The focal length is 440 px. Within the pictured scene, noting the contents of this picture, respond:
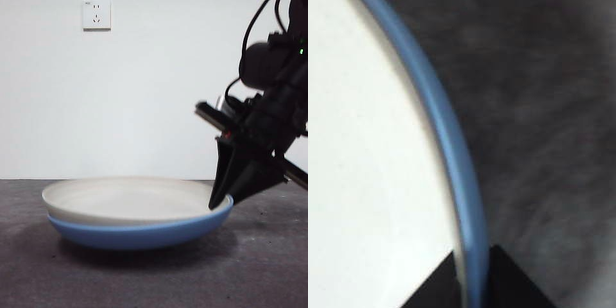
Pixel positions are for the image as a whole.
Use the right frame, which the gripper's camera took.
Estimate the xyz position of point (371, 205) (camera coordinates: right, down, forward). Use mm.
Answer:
(-29, 16, 141)

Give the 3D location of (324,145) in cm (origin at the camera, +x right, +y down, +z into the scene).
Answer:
(-4.5, -0.3, 14.7)

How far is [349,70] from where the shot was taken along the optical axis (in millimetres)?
131

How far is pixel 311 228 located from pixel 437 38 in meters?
0.08

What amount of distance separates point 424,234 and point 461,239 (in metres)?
0.03

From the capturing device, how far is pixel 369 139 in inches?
5.32

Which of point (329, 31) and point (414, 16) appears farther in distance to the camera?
point (414, 16)

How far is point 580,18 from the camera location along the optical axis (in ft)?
0.43

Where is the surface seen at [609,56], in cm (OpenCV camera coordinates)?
(4.3, -2.8, 12.9)

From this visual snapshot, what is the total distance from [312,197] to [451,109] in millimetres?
72

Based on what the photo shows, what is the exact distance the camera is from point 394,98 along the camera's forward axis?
12.5 cm

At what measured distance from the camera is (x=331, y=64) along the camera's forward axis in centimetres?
13.4

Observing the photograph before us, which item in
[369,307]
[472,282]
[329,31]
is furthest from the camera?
[369,307]

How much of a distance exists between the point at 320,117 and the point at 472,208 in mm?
67

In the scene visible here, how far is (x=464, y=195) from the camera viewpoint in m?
0.10

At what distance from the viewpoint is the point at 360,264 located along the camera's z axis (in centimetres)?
15.0

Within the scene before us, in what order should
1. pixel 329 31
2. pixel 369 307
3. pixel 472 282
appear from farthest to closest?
pixel 369 307 → pixel 329 31 → pixel 472 282

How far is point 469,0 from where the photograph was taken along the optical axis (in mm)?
148

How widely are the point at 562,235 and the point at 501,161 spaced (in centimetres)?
3.2

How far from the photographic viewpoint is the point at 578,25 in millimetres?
132

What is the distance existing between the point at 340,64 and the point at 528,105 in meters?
0.06

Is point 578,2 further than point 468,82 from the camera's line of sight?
No
